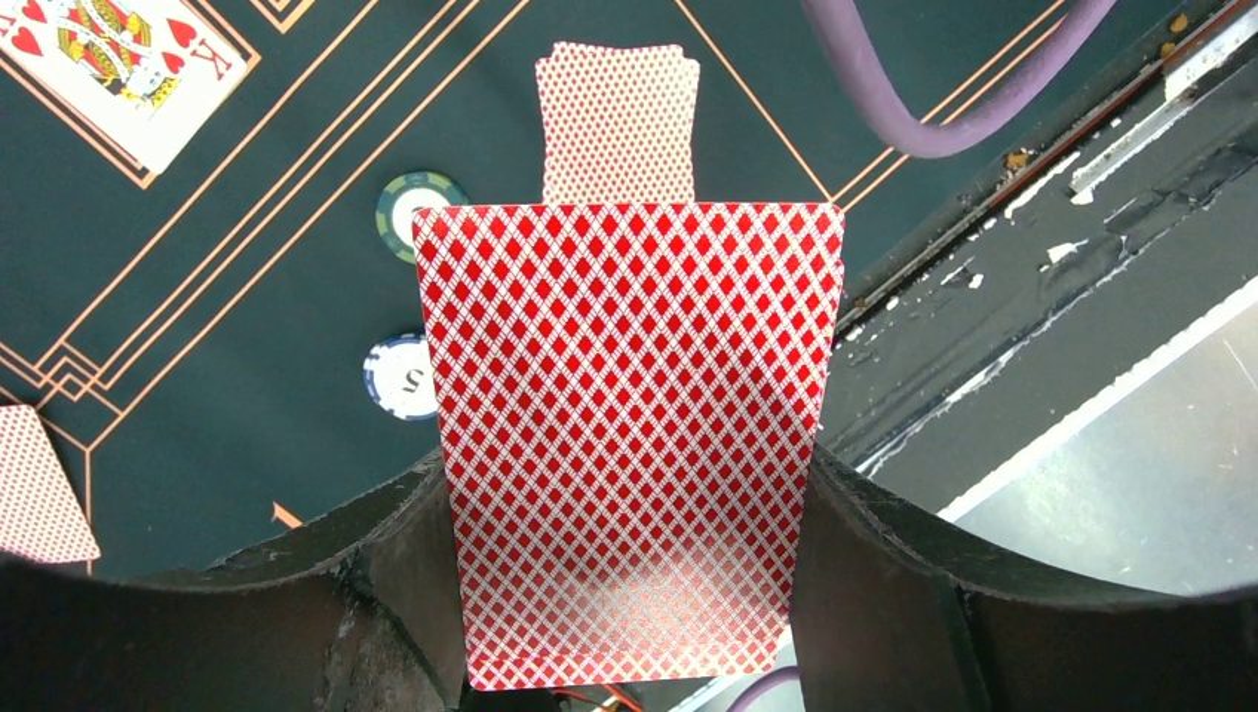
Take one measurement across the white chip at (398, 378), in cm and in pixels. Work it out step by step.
Physical size ≈ 3.9 cm
Endpoints: (392, 339), (406, 420)
Size in pixels = √((406 - 392)² + (420 - 339)²) = 82 px
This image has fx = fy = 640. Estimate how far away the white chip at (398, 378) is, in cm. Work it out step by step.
Depth = focal length · physical size / size in pixels = 640 · 3.9 / 82 = 30.4 cm
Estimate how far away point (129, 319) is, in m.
0.289
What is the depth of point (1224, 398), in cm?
34.5
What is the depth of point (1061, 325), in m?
0.324
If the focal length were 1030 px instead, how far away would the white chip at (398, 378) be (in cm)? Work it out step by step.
Depth = focal length · physical size / size in pixels = 1030 · 3.9 / 82 = 49.0 cm
